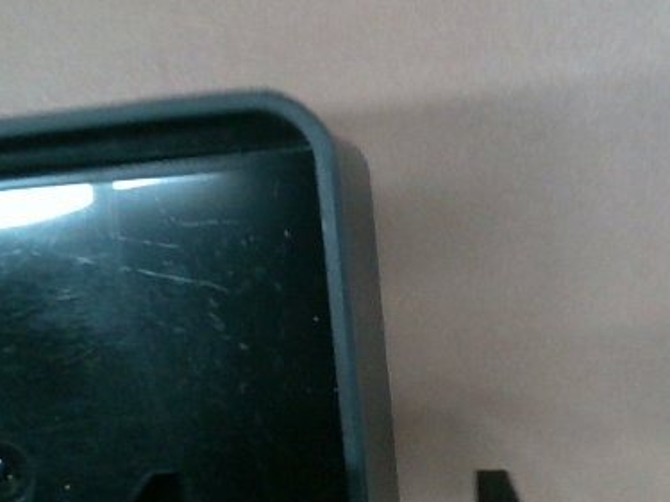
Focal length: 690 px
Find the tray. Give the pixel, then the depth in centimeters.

<67, 351>, 23.2 cm

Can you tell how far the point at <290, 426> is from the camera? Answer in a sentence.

It's 22.5 cm away.

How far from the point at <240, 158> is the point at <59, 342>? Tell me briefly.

Looks like 8.8 cm.

